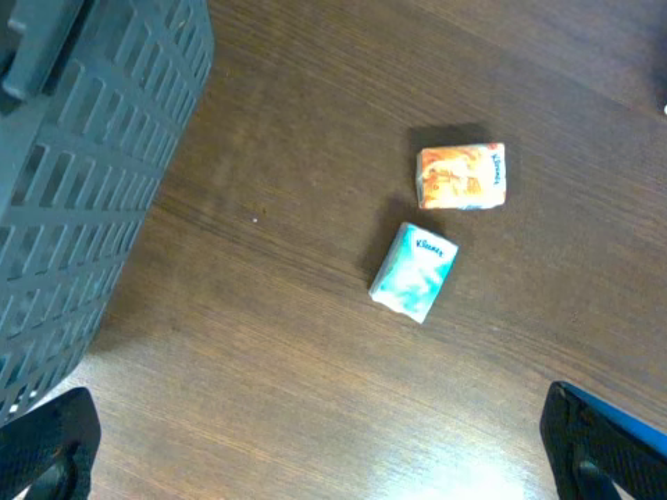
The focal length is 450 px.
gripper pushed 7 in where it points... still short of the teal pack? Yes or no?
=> Yes.
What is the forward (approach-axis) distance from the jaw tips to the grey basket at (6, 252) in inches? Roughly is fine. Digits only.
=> 4
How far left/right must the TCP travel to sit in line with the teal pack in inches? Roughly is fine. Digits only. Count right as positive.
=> 3
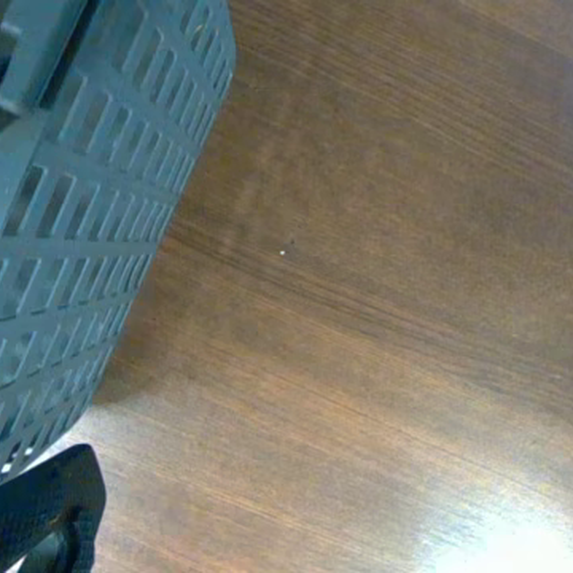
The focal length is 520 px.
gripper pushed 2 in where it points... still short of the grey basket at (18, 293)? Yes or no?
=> Yes.
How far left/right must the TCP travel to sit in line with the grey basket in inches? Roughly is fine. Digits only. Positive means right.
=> -6
